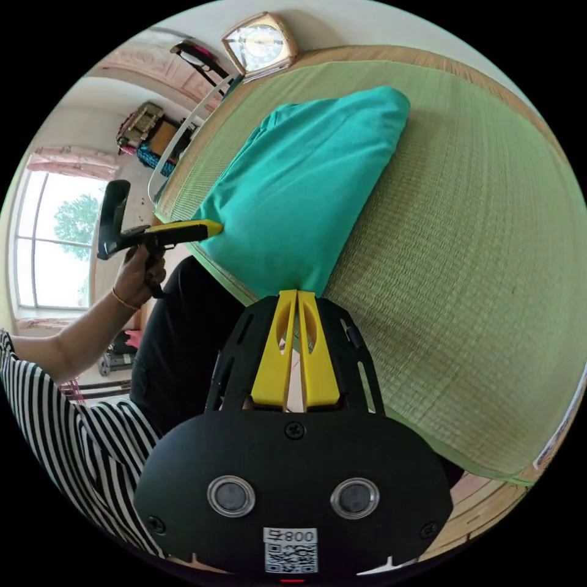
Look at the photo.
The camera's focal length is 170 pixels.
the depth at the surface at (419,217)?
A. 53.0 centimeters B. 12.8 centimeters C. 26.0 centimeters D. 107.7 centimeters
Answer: B
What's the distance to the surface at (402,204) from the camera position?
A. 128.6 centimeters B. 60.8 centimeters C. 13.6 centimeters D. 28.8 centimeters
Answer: C
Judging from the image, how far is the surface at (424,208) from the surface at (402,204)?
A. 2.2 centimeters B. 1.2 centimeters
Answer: A
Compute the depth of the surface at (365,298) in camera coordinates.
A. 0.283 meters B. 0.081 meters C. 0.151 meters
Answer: C
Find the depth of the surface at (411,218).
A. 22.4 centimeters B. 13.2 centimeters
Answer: B
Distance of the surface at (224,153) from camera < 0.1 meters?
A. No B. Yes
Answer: A
